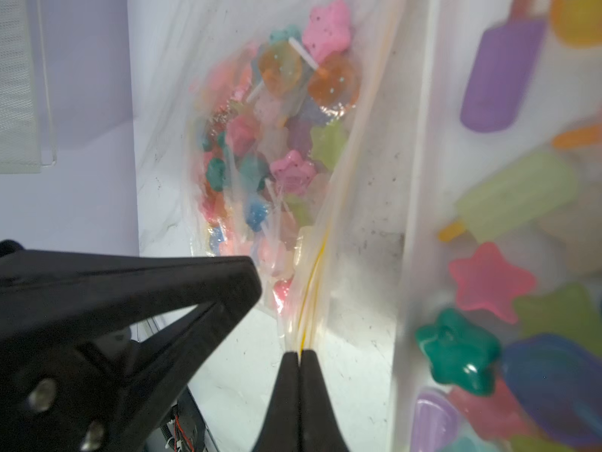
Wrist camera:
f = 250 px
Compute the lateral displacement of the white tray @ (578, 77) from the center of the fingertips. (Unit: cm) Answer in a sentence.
Lining my fingers up with the white tray @ (578, 77) takes a sideways move of 7.0cm to the right.

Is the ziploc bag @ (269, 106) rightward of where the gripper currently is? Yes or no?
No

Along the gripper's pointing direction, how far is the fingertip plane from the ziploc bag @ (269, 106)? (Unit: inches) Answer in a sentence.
Depth-wise, along the approach, the ziploc bag @ (269, 106) lies in front of the fingers by 3.7in.

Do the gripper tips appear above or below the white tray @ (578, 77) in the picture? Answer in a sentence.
The gripper tips appear below the white tray @ (578, 77) in the picture.

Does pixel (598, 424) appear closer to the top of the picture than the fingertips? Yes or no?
No.

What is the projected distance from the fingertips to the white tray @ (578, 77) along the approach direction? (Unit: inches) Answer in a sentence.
The along-axis distance from the fingertips to the white tray @ (578, 77) works out to 0.4in.

